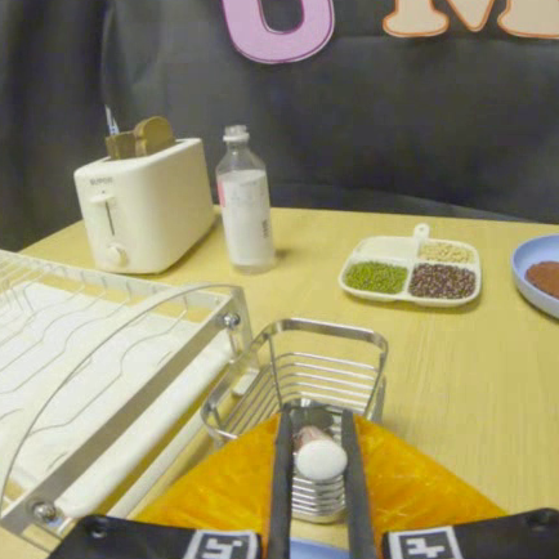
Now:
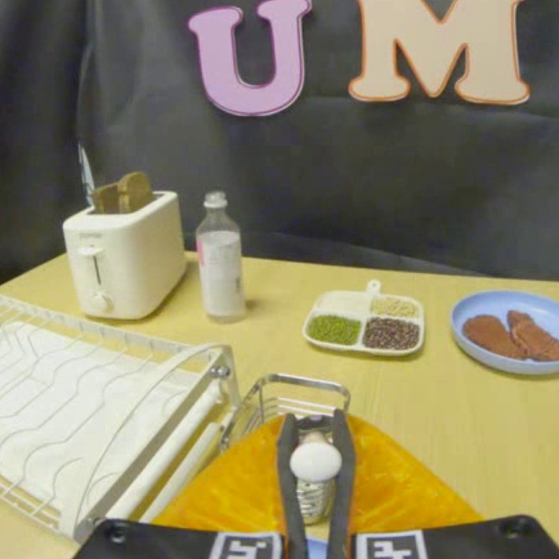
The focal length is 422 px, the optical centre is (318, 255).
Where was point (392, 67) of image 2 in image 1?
[427, 2]
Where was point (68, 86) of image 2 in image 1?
[91, 50]
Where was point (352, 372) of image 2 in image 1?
[395, 326]
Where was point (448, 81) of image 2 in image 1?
[490, 15]
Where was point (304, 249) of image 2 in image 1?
[346, 201]
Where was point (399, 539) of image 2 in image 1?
on the gripper
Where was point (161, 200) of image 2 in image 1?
[182, 145]
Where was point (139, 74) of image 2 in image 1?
[163, 30]
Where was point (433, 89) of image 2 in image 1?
[474, 23]
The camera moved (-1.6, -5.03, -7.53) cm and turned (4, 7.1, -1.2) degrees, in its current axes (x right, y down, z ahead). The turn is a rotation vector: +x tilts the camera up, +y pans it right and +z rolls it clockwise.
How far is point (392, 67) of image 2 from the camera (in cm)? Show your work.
In image 1: (427, 2)
Lens distortion: too large to triangulate
Estimated depth ≈ 74.0 cm
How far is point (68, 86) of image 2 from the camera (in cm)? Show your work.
In image 1: (91, 50)
Lens distortion: too large to triangulate
Estimated depth ≈ 86.6 cm
